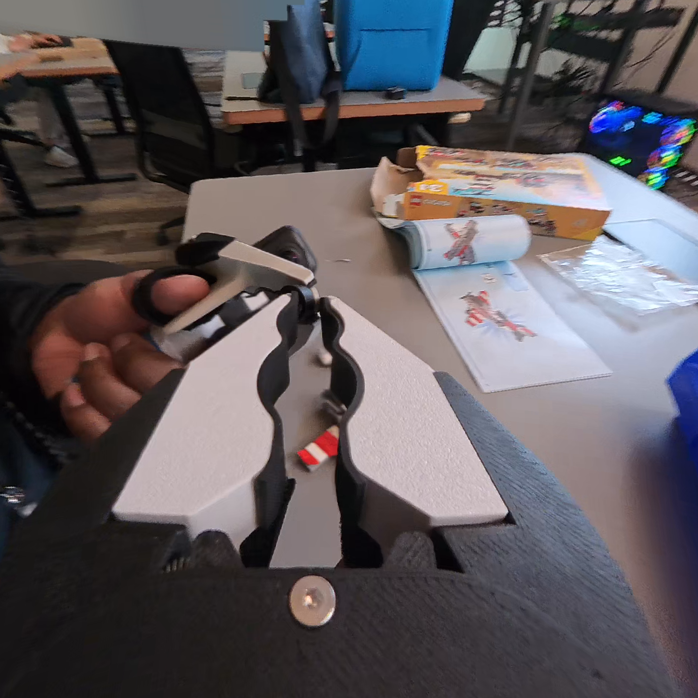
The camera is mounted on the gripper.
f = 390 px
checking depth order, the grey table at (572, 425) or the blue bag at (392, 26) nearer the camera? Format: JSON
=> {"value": "grey table"}
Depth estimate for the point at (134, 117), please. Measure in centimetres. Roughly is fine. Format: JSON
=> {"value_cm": 152}
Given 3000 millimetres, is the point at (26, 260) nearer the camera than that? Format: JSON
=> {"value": true}
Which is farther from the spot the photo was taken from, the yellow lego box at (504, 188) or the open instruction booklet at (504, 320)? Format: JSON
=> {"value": "yellow lego box"}
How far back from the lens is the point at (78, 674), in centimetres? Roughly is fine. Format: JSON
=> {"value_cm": 4}
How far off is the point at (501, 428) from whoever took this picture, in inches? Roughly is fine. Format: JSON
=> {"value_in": 3}
